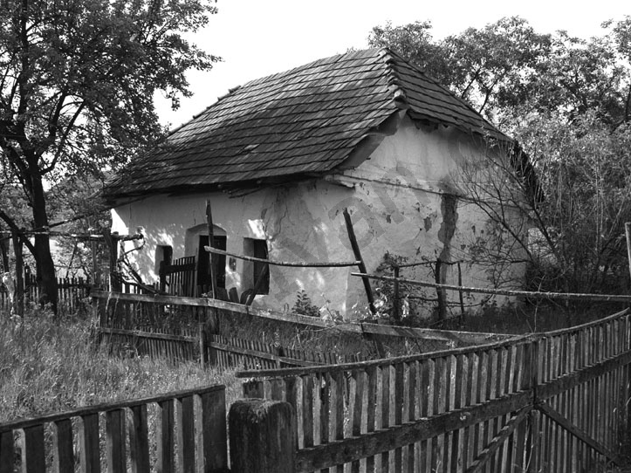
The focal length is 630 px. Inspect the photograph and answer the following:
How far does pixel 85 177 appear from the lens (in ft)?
44.1

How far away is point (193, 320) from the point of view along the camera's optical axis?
7679mm

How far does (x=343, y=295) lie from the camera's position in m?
9.87

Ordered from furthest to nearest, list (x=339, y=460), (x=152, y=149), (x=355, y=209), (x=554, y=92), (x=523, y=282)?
1. (x=554, y=92)
2. (x=152, y=149)
3. (x=523, y=282)
4. (x=355, y=209)
5. (x=339, y=460)

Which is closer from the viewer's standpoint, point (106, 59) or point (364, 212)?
point (364, 212)

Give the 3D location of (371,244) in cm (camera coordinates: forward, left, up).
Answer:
(1024, -91, -13)

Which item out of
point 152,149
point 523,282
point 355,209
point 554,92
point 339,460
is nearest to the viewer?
point 339,460

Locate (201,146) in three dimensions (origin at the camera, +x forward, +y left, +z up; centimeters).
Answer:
(1363, 247, 195)

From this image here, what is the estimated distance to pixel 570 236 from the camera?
10.2m

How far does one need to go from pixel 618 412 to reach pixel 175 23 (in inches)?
432

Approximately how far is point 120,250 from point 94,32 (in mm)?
4838

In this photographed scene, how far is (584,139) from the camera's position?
33.5 feet

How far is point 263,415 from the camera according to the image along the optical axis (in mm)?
2353

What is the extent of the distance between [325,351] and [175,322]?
225cm

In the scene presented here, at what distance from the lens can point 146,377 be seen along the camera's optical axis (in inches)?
246

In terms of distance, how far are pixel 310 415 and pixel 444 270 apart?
920cm

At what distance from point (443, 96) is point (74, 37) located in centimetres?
720

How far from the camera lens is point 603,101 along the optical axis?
18912mm

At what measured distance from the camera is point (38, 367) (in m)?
5.82

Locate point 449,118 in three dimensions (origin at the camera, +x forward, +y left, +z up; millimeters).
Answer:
(11549, -2441, 2162)

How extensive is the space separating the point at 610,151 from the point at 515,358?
7.62 meters

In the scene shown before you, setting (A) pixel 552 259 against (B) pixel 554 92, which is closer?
(A) pixel 552 259

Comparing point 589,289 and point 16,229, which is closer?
point 589,289
